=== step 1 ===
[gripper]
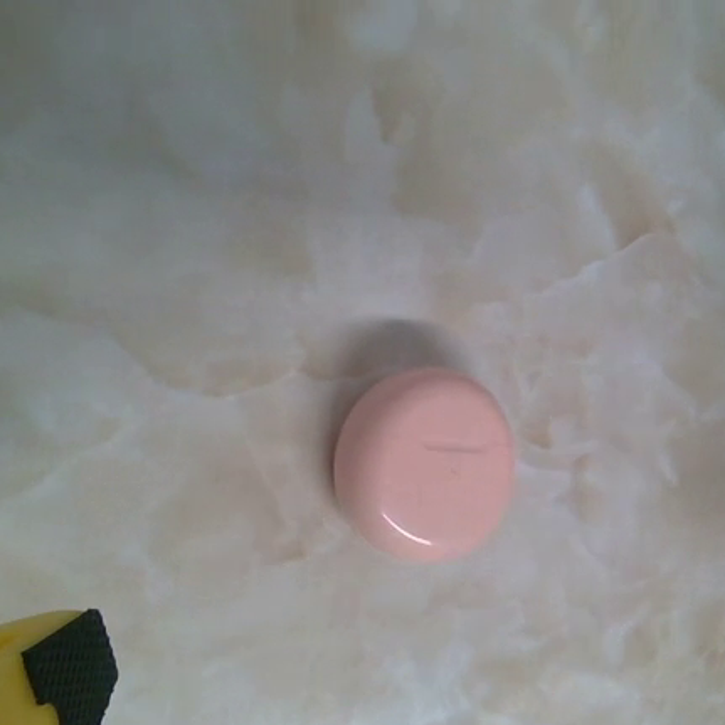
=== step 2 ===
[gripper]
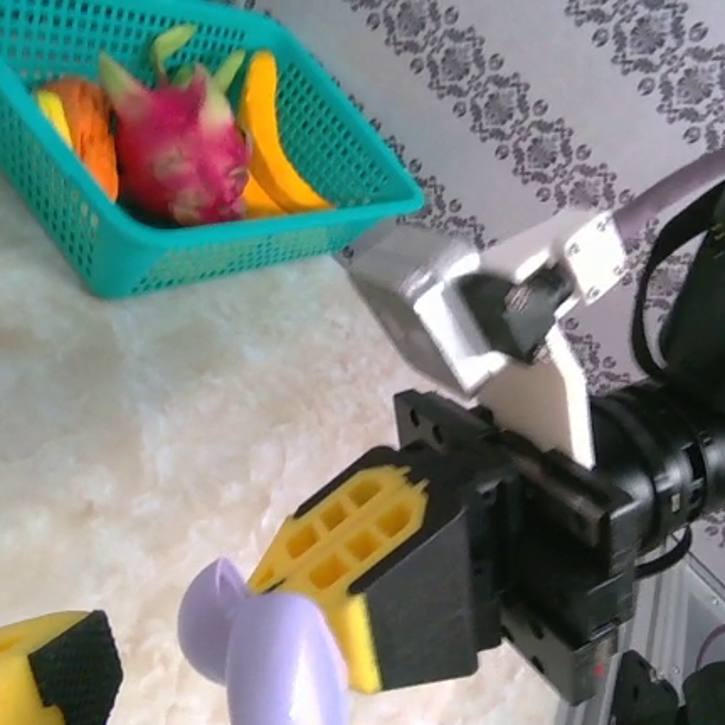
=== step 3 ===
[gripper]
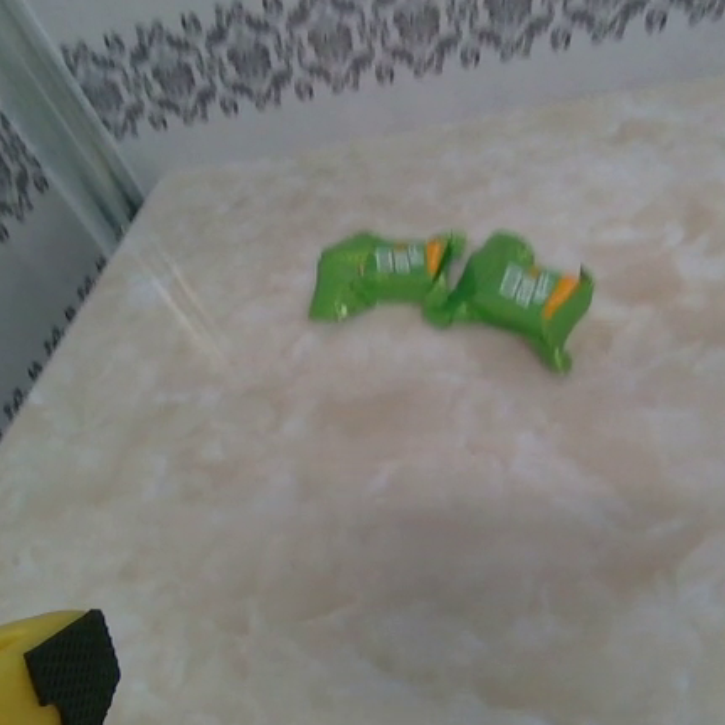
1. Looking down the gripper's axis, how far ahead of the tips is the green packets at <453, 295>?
About 0.264 m
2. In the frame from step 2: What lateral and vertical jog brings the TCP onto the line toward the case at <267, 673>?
Left: 0.036 m / down: 0.041 m
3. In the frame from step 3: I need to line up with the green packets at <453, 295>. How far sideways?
Right: 0.008 m
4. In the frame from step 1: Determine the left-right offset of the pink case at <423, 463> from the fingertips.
Left: 0.004 m
